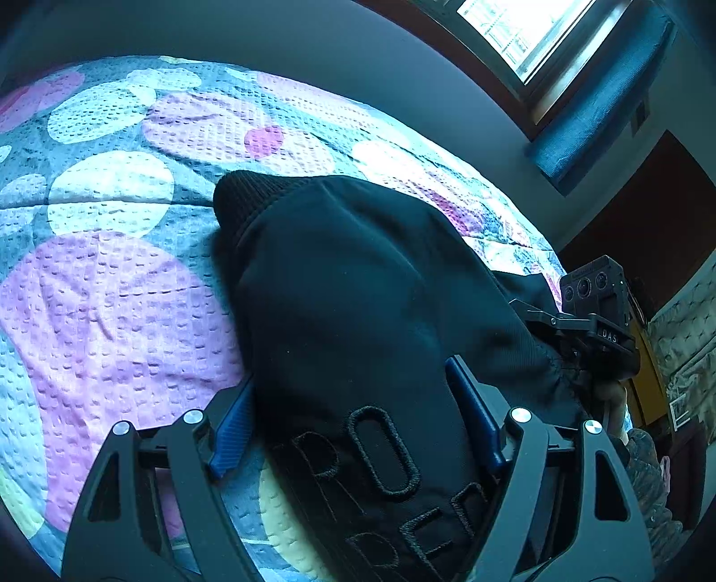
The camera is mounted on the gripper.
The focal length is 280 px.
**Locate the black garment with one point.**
(358, 286)

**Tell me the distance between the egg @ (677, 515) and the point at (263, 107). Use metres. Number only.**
Egg not found

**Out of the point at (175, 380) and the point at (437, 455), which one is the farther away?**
point at (175, 380)

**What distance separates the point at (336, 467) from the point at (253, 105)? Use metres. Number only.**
0.297

